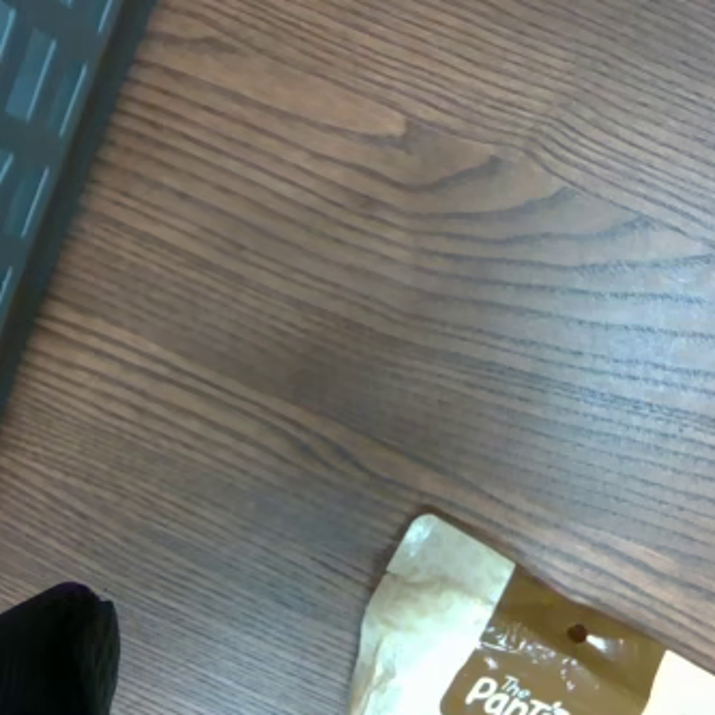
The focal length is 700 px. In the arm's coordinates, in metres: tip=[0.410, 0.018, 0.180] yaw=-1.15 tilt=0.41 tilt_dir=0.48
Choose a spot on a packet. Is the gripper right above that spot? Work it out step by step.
Packet: at (503, 677)
Spot straight below the gripper: (454, 443)
Offset right in the image ≈ 0.020 m
Offset up in the image ≈ -0.086 m
Image right, in the arm's axes = (cos(yaw), sin(yaw)) = (cos(-1.15), sin(-1.15)) = (0.408, -0.913)
Image up, in the arm's axes = (-sin(yaw), cos(yaw)) = (0.913, 0.408)
Move = offset right · image right + offset up · image up = 0.020 · (0.408, -0.913) + (-0.086) · (0.913, 0.408) = (-0.070, -0.053) m
New position = tip + move = (0.410, 0.018) + (-0.070, -0.053) = (0.340, -0.035) m
Distance to move = √((-0.070)² + (-0.053)²) = 0.088 m
Lined up (within 0.02 m)? 0.088 ≥ 0.02, so no
